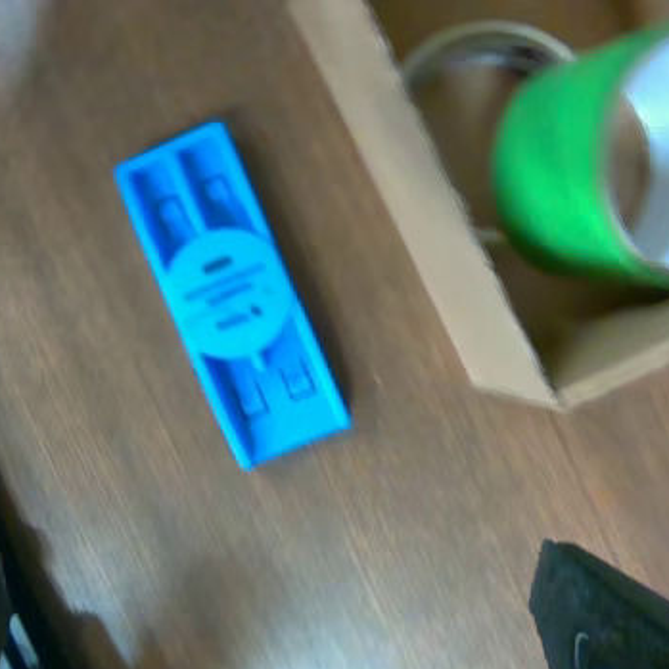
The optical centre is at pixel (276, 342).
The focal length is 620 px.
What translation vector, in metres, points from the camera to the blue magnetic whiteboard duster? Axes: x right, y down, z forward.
-0.040, -0.067, 0.276
